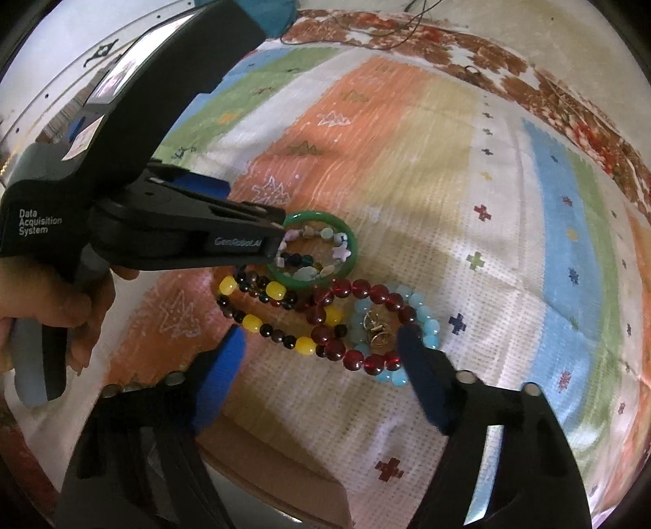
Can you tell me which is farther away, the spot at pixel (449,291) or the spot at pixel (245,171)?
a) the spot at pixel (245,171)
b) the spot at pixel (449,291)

a)

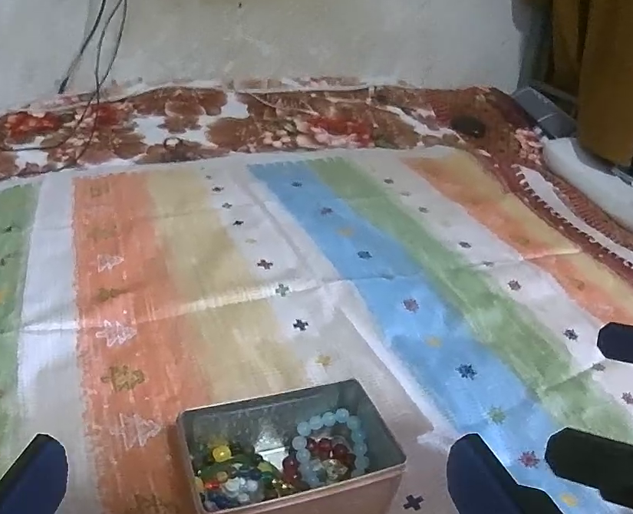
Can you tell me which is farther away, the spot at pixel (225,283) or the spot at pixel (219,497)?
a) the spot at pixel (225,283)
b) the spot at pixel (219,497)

a)

